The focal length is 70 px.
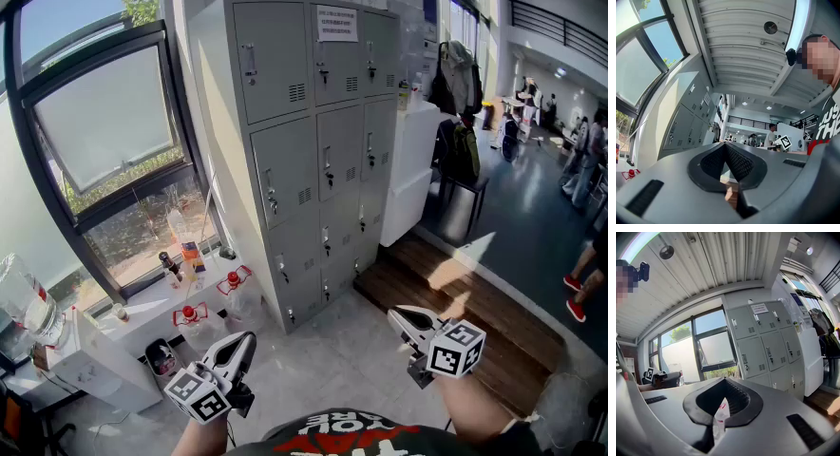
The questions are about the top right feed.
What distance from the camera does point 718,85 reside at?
7.264ft

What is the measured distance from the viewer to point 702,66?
1.36 m

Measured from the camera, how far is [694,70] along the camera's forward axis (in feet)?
3.75

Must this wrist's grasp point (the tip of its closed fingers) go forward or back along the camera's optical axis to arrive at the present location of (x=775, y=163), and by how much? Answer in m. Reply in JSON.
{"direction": "back", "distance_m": 0.062}

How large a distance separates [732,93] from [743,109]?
9.316 ft

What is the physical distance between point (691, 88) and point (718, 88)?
1.61 metres

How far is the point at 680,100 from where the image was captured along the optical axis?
0.53m

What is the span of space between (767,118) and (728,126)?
9.229 ft

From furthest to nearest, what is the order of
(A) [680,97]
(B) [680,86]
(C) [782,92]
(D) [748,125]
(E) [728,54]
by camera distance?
(D) [748,125] > (C) [782,92] > (E) [728,54] > (B) [680,86] > (A) [680,97]

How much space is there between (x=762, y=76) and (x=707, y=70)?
1.50m

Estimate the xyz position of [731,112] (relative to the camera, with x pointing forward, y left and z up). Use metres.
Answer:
(4.777, -0.271, -0.079)

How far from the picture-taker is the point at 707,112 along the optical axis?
1200mm

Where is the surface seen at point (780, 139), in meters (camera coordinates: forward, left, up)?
(0.273, -0.265, -0.138)

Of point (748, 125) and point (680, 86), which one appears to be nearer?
point (680, 86)

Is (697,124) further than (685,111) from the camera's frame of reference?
Yes

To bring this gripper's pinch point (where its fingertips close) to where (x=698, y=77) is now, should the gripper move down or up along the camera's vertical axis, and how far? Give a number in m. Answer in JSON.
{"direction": "up", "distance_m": 0.480}

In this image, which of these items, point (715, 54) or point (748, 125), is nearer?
point (715, 54)

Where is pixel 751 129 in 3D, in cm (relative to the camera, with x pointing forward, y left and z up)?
(427.0, -154.2, -118.3)

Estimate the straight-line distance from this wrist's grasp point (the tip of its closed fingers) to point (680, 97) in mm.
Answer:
645

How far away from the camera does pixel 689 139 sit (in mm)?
764

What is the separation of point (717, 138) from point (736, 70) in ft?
9.63

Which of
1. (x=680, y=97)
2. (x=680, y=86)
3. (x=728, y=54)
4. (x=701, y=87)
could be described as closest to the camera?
(x=680, y=97)

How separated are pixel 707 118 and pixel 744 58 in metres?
1.60

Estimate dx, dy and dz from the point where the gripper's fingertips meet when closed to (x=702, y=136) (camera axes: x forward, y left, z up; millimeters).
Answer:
(1003, 461, -396)

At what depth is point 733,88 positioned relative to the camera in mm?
2097

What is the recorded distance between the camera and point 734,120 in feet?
14.93

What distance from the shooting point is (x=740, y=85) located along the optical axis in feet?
6.95
